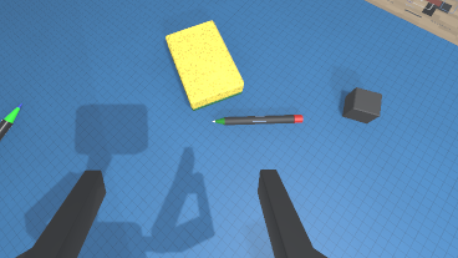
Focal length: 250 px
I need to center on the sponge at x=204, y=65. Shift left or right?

That's right.

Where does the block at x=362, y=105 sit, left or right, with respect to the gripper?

Hmm, right.

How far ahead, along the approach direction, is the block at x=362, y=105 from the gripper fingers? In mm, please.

The block at x=362, y=105 is 167 mm ahead.

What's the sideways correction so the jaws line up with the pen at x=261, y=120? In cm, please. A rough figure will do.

8 cm right or so.

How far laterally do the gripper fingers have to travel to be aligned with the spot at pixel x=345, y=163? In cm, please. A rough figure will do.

17 cm right.

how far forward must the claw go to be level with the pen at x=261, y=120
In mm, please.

176 mm more.

